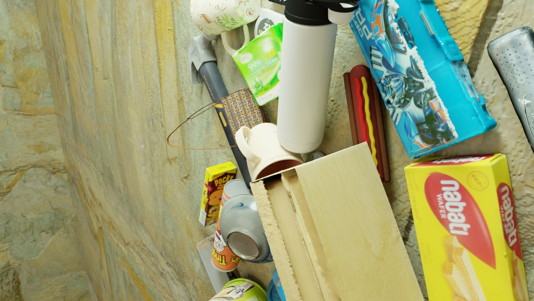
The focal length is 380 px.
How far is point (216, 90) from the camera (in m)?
0.714
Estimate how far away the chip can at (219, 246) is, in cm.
79.0
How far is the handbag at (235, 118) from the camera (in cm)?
68.4
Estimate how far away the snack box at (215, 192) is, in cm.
80.9
